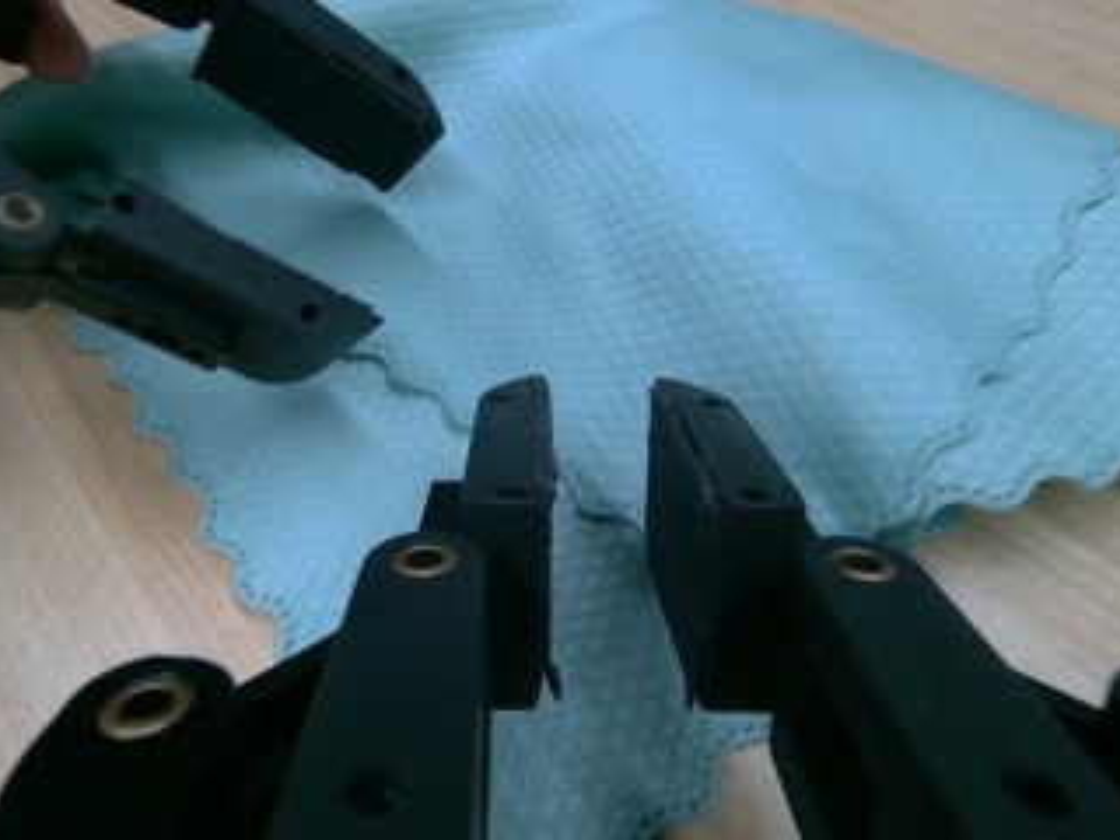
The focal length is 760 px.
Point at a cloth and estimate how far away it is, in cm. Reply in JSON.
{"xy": [775, 211], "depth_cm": 13.0}
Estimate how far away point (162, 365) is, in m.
0.14
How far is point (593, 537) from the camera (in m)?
0.10
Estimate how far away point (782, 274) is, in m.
0.12
